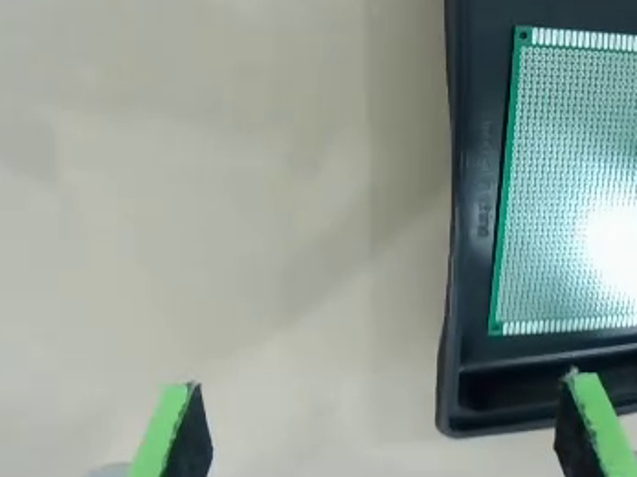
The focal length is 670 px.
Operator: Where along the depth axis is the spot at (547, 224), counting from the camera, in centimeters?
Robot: 24.0 centimeters
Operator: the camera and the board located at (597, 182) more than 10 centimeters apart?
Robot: yes
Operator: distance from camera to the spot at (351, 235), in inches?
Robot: 9.4 inches
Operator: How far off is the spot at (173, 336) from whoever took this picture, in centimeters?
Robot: 25.3 centimeters
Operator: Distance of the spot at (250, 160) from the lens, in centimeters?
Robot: 22.9 centimeters
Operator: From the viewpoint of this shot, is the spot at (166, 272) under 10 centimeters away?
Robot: no
